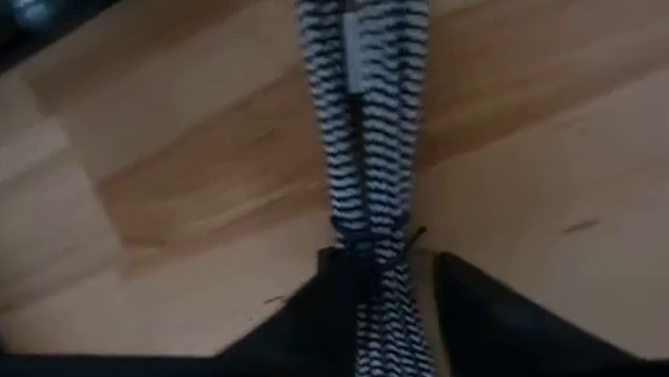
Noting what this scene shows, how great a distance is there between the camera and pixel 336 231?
10.2 cm

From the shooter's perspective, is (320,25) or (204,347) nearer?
(320,25)

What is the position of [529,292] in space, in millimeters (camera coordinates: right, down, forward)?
(48, 26, 106)

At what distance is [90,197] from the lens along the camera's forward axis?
0.132 meters

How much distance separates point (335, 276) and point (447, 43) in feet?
0.191

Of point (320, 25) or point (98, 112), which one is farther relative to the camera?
point (98, 112)

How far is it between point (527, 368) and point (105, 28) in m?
0.126

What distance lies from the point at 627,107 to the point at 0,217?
0.577 ft

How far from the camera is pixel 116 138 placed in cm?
12.6

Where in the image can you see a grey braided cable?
(365,101)

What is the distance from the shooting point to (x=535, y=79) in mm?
97

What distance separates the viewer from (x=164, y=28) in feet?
0.382

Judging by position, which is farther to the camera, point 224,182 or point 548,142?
point 224,182

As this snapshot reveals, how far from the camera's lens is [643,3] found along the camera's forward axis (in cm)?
8.9

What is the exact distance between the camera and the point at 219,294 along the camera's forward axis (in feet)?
0.419

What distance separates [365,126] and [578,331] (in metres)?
0.056

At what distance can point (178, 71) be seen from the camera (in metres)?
0.118

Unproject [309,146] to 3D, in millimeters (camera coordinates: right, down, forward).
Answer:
(-6, -10, 113)
